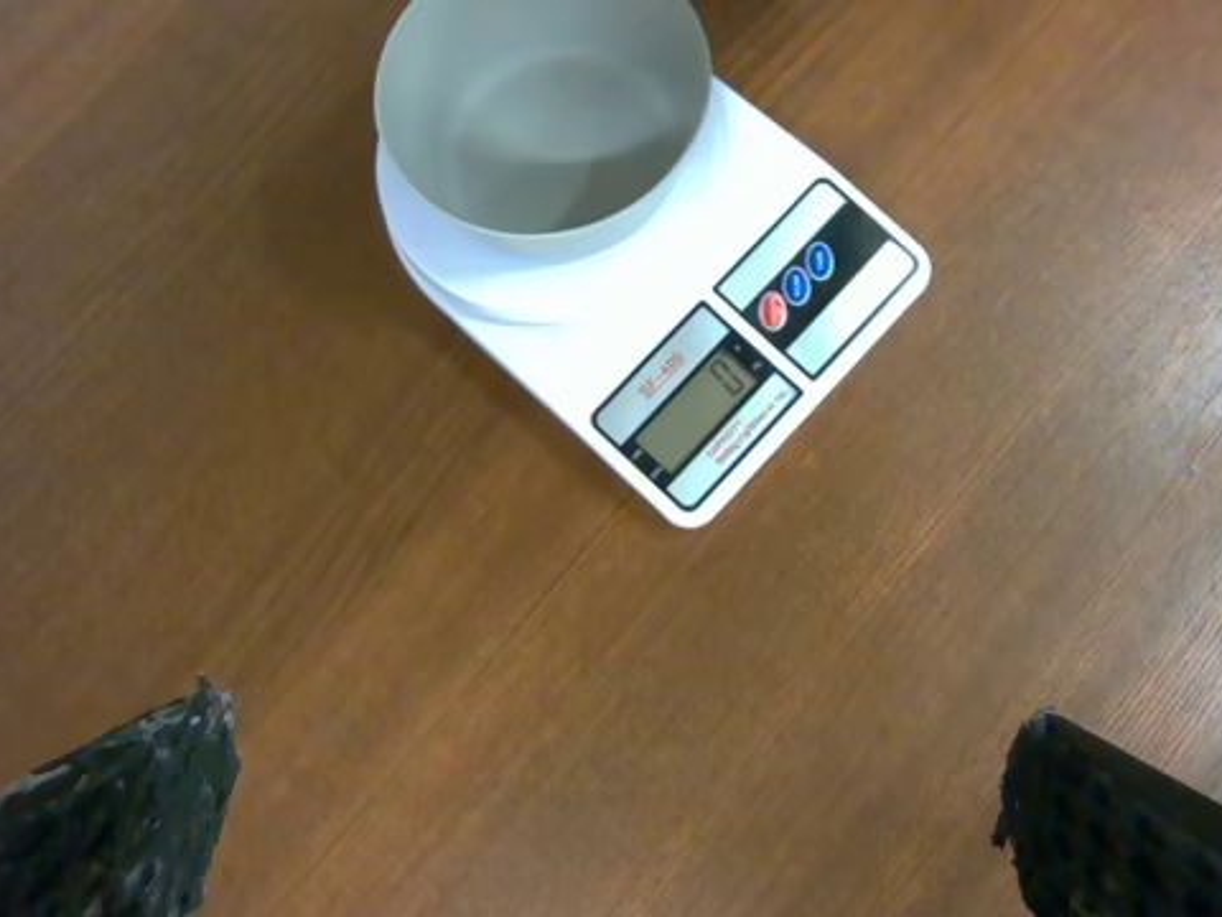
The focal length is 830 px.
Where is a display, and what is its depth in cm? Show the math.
Pixel: (724, 383)
Opposite edges: (654, 457), (739, 365)
Span in the image = √((739 - 654)² + (457 - 365)²) = 125 px
Real span ≈ 5.0 cm
Depth = focal length × real span / span in the image = 830 × 5.0 / 125 = 33.2 cm
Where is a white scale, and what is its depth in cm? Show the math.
Pixel: (686, 340)
Opposite edges: (510, 374), (755, 108)
Span in the image = √((755 - 510)² + (374 - 108)²) = 362 px
Real span ≈ 15.3 cm
Depth = focal length × real span / span in the image = 830 × 15.3 / 362 = 35.1 cm
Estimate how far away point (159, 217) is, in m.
0.389
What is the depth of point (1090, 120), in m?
0.362
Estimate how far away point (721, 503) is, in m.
0.328
